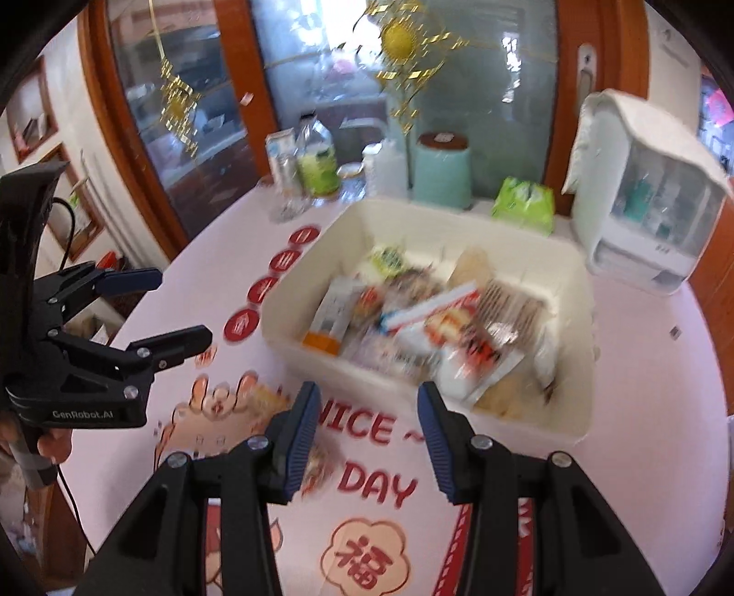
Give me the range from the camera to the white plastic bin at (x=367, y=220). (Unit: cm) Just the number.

39.3

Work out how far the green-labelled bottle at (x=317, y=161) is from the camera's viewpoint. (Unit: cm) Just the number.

47.0

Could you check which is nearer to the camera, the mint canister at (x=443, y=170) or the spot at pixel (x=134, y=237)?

mint canister at (x=443, y=170)

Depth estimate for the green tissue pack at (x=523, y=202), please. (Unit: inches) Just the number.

14.4

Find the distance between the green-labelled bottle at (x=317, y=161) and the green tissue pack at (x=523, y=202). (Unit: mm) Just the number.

375

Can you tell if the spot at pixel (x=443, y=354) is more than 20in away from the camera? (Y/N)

N

